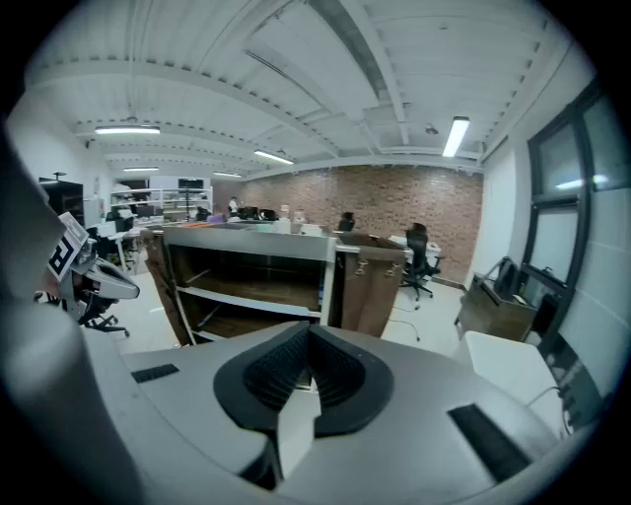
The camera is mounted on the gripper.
Between the surface at <363, 192> and the surface at <425, 134>, the lens is nearest to the surface at <425, 134>.
Of the surface at <323, 140> and the surface at <331, 203>, the one sitting further away is the surface at <331, 203>.
The surface at <425, 134> lies at a distance from the surface at <392, 207> of about five feet.
The estimated depth of the surface at <385, 161> from the camera is nine feet.
